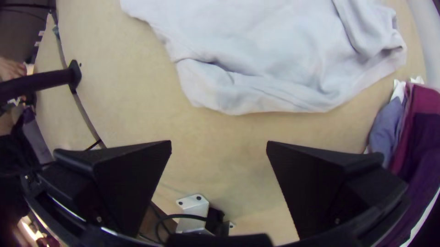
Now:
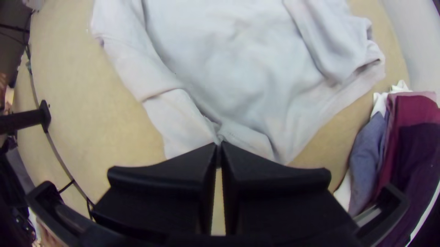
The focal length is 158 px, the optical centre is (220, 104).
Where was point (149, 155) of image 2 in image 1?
[194, 108]
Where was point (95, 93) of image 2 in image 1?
[139, 48]
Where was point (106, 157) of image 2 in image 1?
[143, 113]
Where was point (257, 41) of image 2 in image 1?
[301, 13]
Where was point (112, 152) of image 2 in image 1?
[152, 106]
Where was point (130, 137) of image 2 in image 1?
[175, 90]
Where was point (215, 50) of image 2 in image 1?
[266, 14]
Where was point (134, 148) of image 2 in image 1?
[179, 101]
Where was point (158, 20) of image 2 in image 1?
out of view
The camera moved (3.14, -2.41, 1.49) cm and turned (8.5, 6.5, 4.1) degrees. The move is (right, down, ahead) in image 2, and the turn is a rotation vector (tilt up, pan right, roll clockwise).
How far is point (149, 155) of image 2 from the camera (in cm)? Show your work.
Match in image 1: (194, 108)
Lens distortion: too large to triangulate
Depth ≈ 16.2 cm
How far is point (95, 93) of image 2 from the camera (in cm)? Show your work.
Match in image 1: (139, 48)
Lens distortion: too large to triangulate
Depth ≈ 15.2 cm
